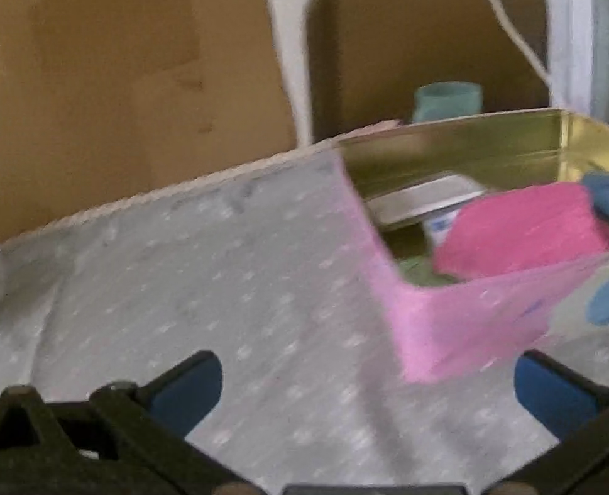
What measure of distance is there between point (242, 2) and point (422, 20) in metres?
0.207

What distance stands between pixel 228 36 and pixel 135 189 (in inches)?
7.88

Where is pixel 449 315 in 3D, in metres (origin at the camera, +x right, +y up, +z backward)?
(0.077, -0.037, -0.242)

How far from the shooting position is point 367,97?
52.1 cm

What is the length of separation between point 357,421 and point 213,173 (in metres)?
0.365

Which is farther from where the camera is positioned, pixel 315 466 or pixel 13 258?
pixel 13 258

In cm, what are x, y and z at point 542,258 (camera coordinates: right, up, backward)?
(15.4, -0.8, -27.6)

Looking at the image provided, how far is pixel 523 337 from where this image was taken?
254mm

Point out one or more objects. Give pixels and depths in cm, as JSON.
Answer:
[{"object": "dotted grey tablecloth", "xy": [212, 267], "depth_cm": 43.5}, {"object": "pink cloth", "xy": [520, 229], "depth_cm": 32.1}, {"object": "open pink tin", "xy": [564, 292], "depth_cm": 24.0}]

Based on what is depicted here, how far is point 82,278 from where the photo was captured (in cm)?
46.3

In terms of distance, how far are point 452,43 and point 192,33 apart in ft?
1.000

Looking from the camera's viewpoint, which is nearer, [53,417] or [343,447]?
[53,417]

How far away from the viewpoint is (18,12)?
14.62 inches

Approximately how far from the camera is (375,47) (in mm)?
491

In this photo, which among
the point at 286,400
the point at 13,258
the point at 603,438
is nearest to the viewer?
the point at 603,438

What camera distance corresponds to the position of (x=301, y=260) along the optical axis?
416 mm

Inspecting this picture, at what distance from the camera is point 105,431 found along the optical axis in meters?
0.083

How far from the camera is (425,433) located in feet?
0.770
